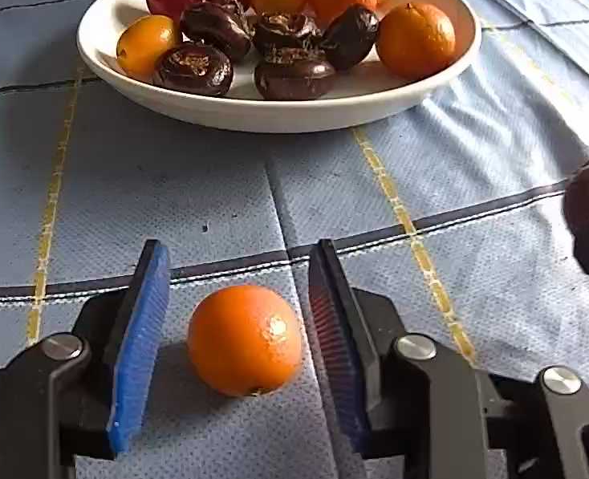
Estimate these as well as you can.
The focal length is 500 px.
the loose orange at x=244, y=351 camera range ... 142 mm
the spot at pixel x=428, y=359 camera range ... 83 mm
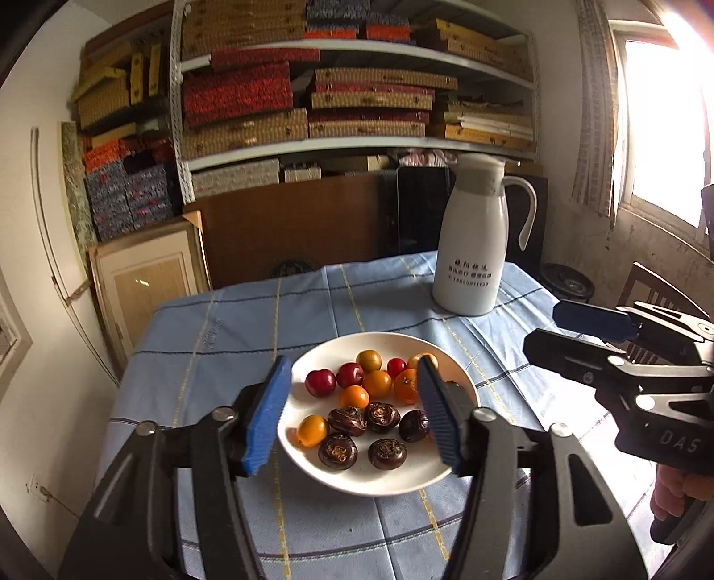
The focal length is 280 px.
the tall white jug at x=472, y=249 camera range ... 444 mm
the white plate at x=366, y=488 camera range ... 223 mm
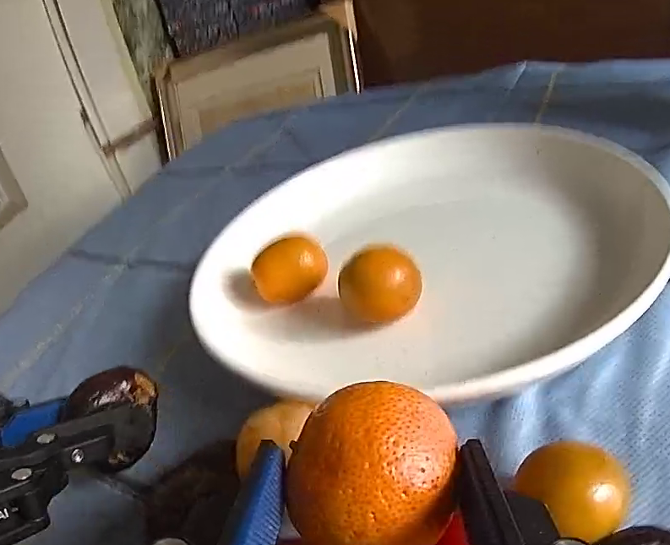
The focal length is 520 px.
the plate at x=581, y=288 camera range ... 225 mm
the spot at pixel x=68, y=105 camera range ... 1271 mm
